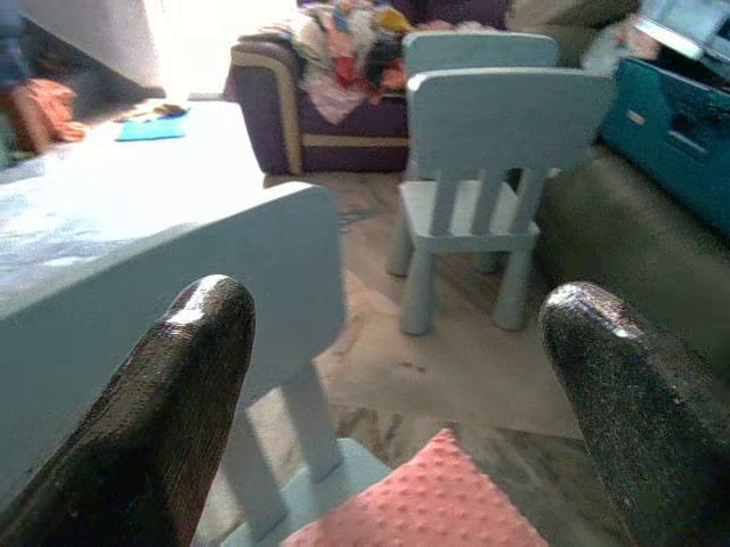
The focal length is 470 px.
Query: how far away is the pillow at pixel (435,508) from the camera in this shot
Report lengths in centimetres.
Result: Close to 46.8 centimetres.
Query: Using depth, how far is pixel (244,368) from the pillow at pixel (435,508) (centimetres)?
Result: Around 43.7 centimetres, point to point.
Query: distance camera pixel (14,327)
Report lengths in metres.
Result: About 0.300 metres from the camera.
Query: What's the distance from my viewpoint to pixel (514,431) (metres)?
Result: Its depth is about 0.960 metres.
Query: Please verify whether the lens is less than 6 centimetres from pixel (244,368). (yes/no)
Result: No
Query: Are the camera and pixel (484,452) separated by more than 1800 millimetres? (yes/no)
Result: No
